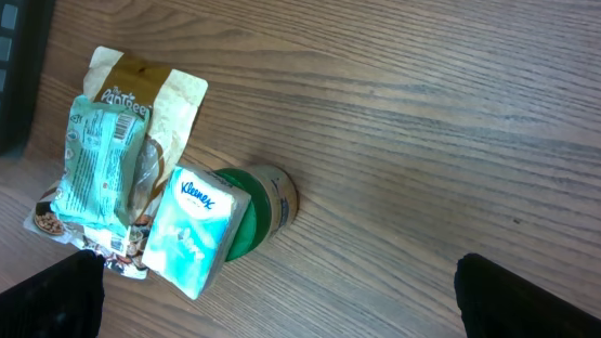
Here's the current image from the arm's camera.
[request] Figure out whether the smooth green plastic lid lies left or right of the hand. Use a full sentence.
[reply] Compared with the jaws, the smooth green plastic lid is off to the left.
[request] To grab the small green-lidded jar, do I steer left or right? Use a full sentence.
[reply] The side of the gripper that the small green-lidded jar is on is the left.
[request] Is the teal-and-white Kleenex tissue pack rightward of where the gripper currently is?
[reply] no
